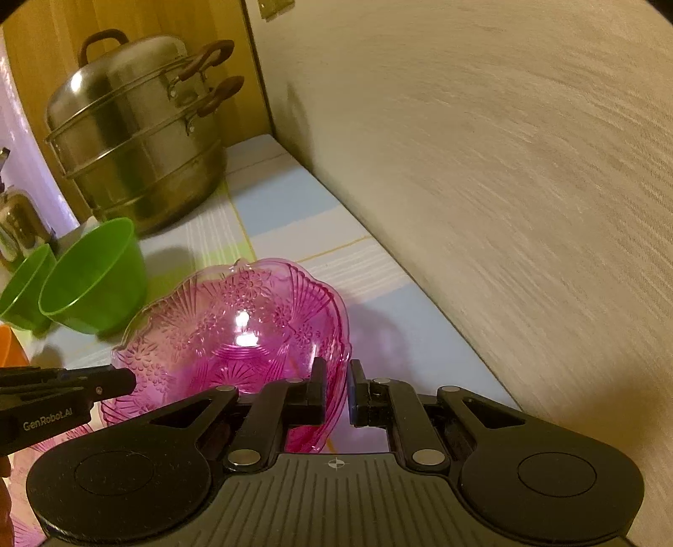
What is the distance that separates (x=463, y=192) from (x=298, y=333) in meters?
0.139

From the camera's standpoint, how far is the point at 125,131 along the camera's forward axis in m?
0.284

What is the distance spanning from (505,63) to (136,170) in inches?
15.87

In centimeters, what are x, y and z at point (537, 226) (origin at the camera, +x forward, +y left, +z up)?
(12.3, -9.3, 2.9)

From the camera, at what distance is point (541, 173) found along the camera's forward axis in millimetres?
108

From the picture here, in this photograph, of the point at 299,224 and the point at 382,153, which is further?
the point at 299,224

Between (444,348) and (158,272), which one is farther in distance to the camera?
(158,272)

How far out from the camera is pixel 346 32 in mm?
191

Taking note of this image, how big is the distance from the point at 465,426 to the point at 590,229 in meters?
0.094

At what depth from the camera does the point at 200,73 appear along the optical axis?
318mm

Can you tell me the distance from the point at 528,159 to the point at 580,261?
0.164 ft

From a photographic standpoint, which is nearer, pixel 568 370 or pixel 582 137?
pixel 582 137

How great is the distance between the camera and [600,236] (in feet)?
0.293

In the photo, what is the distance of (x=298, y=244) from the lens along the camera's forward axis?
0.324 meters

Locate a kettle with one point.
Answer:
(16,222)

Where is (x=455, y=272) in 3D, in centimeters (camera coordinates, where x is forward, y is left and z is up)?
(21.0, -8.2, 1.2)

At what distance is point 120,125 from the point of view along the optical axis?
0.899 ft

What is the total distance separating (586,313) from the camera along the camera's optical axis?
0.357 feet
